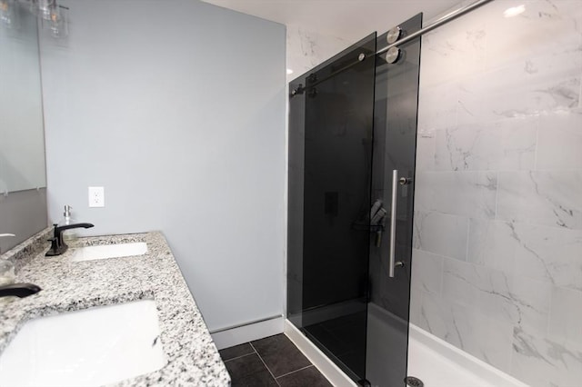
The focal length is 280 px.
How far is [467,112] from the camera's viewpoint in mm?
1870

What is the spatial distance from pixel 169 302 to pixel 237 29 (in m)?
1.91

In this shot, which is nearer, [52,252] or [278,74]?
[52,252]

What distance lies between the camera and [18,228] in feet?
3.95

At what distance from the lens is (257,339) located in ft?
7.29

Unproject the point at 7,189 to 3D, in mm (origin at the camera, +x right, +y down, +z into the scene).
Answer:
(-1133, -16, 1121)

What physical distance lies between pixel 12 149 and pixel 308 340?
2.00 m

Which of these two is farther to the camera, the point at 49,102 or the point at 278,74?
the point at 278,74

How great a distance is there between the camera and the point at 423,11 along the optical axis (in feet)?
6.49

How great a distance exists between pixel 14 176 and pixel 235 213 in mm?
1206

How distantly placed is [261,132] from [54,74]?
49.2 inches

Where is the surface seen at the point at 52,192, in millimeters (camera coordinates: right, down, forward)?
(-1334, -8, 1566)

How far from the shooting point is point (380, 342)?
1.57 m

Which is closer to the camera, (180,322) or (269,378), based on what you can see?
(180,322)

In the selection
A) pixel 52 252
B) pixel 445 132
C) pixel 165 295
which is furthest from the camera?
pixel 445 132

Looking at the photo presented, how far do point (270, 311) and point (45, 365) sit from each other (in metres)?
1.68

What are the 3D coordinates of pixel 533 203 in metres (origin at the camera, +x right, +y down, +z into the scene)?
(1.34, 0.05, 1.55)

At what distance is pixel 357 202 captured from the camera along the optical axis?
1.73 m

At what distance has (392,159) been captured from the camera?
155 centimetres

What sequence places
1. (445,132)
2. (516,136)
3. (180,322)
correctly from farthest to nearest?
1. (445,132)
2. (516,136)
3. (180,322)

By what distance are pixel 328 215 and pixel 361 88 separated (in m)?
0.85

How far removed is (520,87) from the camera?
1596 millimetres

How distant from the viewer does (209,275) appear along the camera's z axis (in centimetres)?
203
